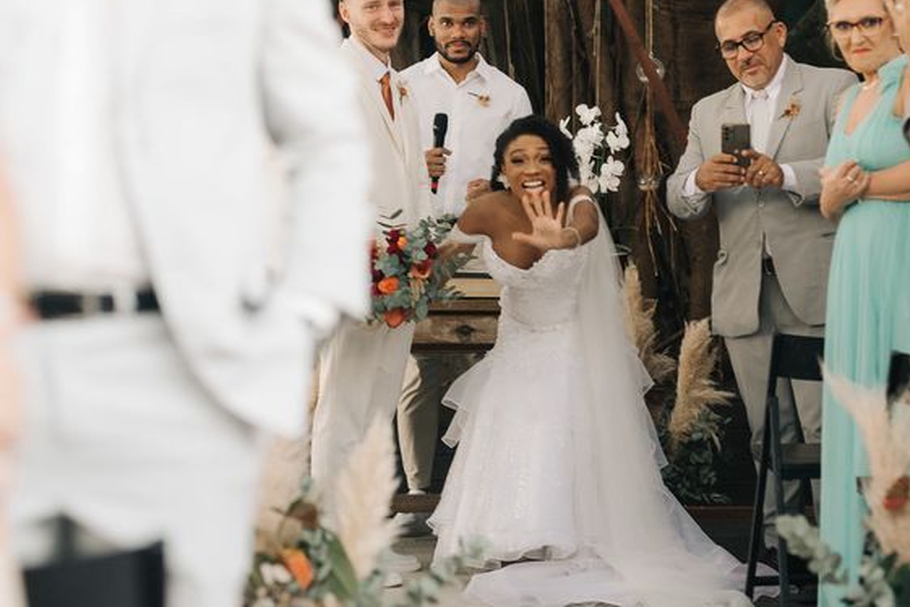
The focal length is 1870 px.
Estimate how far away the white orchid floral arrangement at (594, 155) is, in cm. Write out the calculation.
Endpoints: (594, 105), (594, 194)
Physical size: about 36.4 cm
Size in pixels = 194 - 105 = 89 px
Distance = focal length * physical size / size in pixels = 1870 * 36.4 / 89 = 764.8 cm
